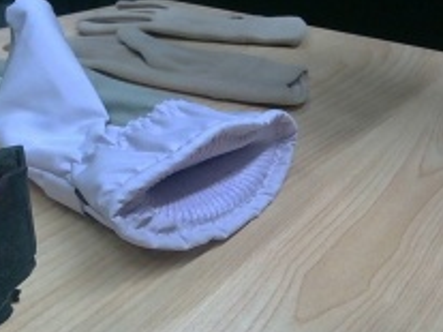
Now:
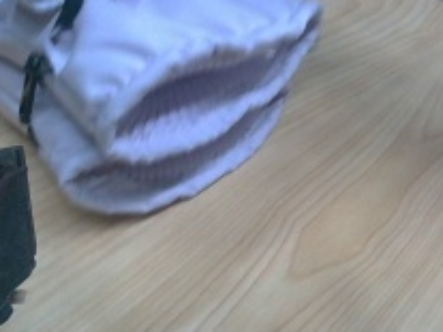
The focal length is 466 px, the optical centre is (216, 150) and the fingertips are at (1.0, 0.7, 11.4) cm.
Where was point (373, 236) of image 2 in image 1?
[377, 273]
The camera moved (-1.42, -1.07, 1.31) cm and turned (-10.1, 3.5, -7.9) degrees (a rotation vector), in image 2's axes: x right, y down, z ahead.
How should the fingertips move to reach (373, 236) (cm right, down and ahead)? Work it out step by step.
Same point in image 1: (377, 273)
Lens distortion: small
Without the rotation = (377, 273) rotated by (10.1, -3.5, 7.9) degrees = (329, 205)
Parallax in x = 329 - 373 = -44 px
Pixels from centre = 329 - 216 = 113 px
Depth = (focal length × move right - pixels from centre × move ahead) / parallax = (466 × (-1.42) - 113 × 1.31) / (-44) = (-661.72 - 148.03) / (-44) = -809.75 / (-44) = 18.4 cm
Right of the camera = (x - centre x) × depth / focal length = (373 - 216) × 18.4 / 466 = 6.2 cm
Down from the camera = (y - centre y) × depth / focal length = (236 - 150) × 18.4 / 466 = 3.4 cm
Offset = (right, down, depth) - fingertips = (6.2, 3.4, 18.4) - (1.0, 0.7, 11.4) = (5.2, 2.7, 7.0) cm
Is that point where the fingertips would close? no
